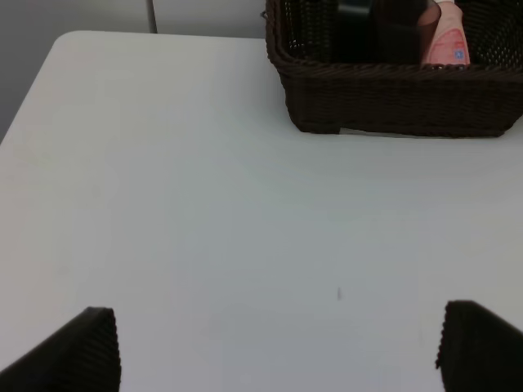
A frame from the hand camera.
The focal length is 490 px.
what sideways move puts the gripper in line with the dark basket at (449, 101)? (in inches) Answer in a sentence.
Laterally, the dark basket at (449, 101) lies away from the gripper tips by 7.0 inches right.

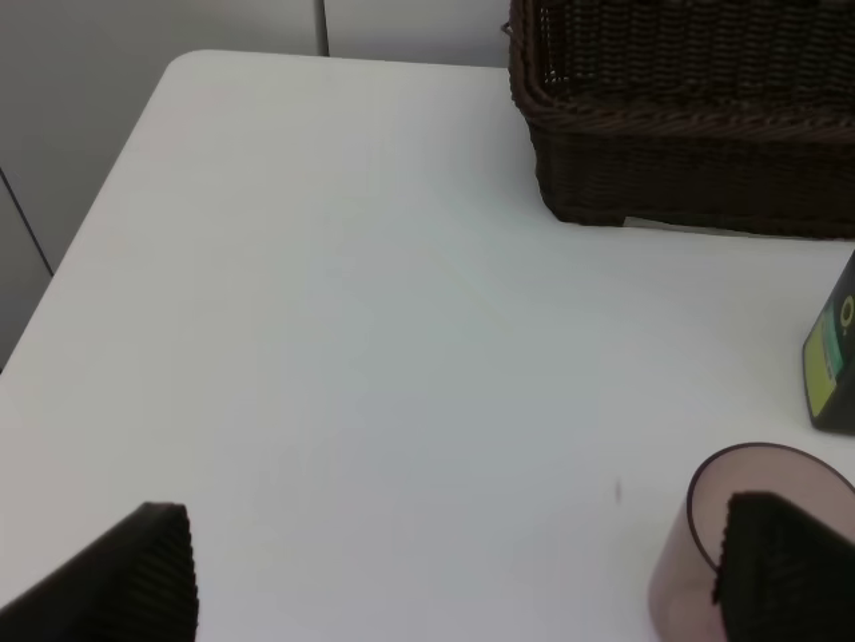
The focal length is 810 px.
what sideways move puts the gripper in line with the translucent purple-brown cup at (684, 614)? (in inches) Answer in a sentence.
Laterally, the translucent purple-brown cup at (684, 614) lies away from the gripper tips by 3.8 inches right.

